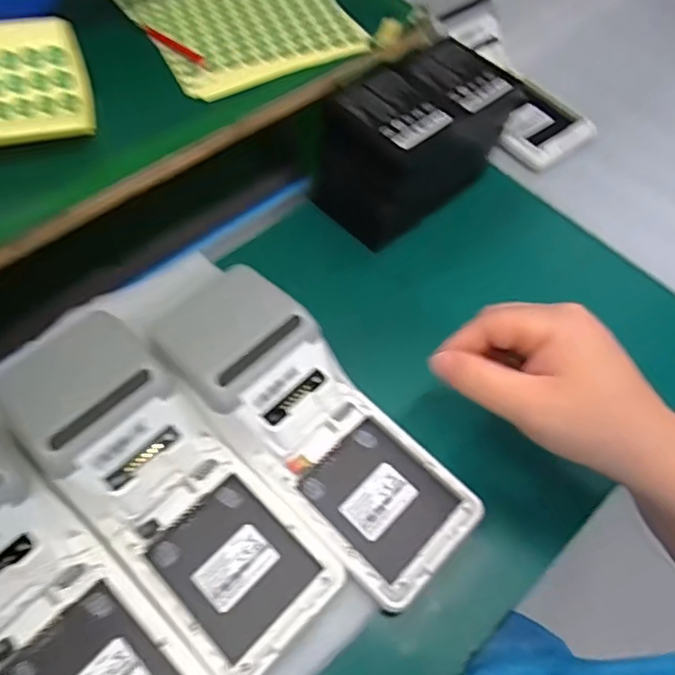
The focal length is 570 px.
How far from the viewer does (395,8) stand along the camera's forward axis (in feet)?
1.32

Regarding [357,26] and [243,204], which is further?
[243,204]

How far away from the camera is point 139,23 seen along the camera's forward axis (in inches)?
14.98

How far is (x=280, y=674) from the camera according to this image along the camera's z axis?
286 millimetres

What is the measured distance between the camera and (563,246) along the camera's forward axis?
0.45m

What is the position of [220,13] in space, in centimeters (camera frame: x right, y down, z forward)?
(-8.0, -22.2, 39.0)

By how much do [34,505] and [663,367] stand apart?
0.41m

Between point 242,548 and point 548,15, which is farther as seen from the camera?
point 548,15

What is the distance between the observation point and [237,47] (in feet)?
1.21

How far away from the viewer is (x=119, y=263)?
426mm

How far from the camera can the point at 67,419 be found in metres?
0.28

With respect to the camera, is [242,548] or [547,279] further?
[547,279]

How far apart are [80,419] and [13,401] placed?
0.04 metres

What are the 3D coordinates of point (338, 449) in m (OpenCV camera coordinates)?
(0.001, 0.066, 0.336)

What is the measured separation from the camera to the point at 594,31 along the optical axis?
59.0 cm

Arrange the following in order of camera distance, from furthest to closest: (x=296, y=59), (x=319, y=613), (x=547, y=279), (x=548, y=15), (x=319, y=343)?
(x=548, y=15), (x=547, y=279), (x=296, y=59), (x=319, y=343), (x=319, y=613)

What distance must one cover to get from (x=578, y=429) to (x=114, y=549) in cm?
24.3

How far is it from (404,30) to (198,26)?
0.455 feet

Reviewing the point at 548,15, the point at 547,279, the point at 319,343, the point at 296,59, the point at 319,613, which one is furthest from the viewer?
the point at 548,15

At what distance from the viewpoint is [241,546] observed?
1.013 feet

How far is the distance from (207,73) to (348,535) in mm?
292

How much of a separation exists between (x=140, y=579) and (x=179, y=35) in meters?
0.33

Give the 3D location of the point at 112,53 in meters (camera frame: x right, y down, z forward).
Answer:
(-0.143, -0.180, 0.361)
